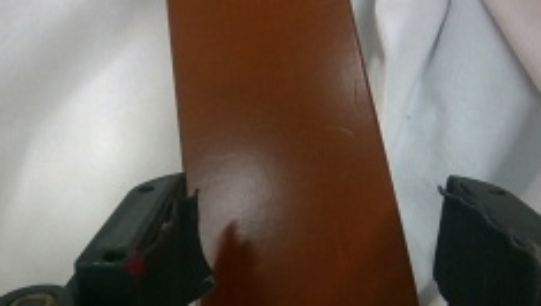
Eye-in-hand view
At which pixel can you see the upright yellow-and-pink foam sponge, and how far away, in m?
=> I can't find the upright yellow-and-pink foam sponge in this picture.
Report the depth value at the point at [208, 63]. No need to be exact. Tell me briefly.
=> Estimated at 0.14m.
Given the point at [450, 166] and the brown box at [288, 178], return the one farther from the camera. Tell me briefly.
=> the point at [450, 166]
